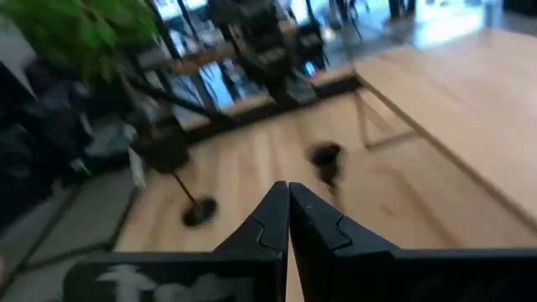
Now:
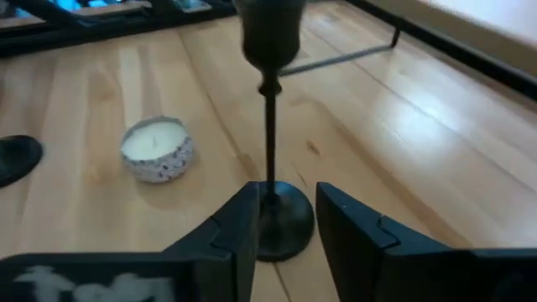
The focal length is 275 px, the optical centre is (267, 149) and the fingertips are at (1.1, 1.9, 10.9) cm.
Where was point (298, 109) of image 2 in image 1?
[378, 177]
